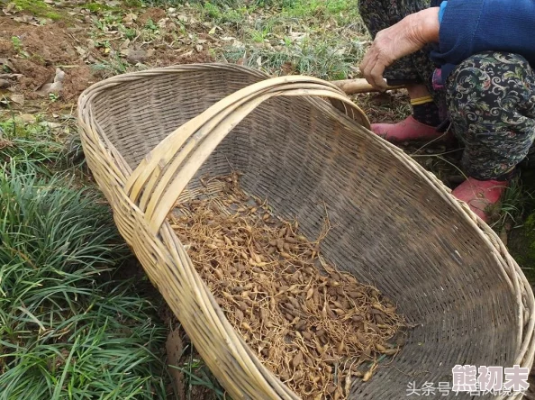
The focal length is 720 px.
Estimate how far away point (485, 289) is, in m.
1.15
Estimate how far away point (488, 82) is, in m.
1.24
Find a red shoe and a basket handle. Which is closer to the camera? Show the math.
Red shoe: at (407, 131), depth ≈ 164.3 cm
Basket handle: at (205, 139), depth ≈ 104.0 cm
Depths: 104.0 < 164.3
Answer: basket handle
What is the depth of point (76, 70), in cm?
172.1
